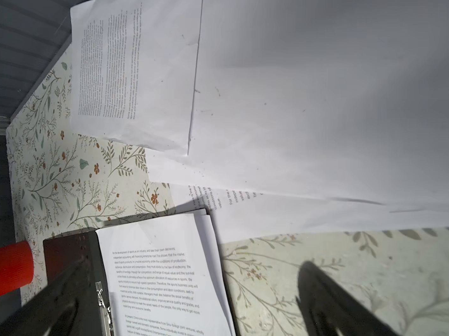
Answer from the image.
Should the camera swing right or left to carry the printed page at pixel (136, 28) away from the centre of the view?
a: right
b: left
Answer:
a
Swiping the printed page toward the gripper: right or left, from the camera's view?
a: left
b: right
Answer:
b
